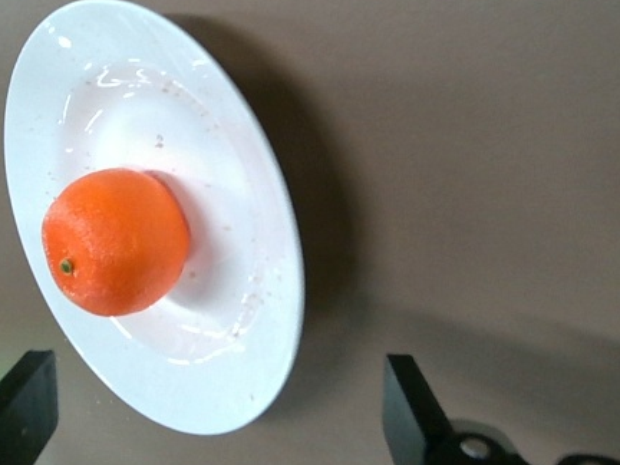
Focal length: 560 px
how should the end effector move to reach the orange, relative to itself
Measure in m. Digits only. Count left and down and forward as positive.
+0.054, -0.016, +0.091
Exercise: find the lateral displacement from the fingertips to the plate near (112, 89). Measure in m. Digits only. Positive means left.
+0.066
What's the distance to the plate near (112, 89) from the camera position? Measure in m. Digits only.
0.290
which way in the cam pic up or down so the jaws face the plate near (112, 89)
up
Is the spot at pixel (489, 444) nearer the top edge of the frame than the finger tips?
no
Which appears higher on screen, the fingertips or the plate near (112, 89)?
the plate near (112, 89)
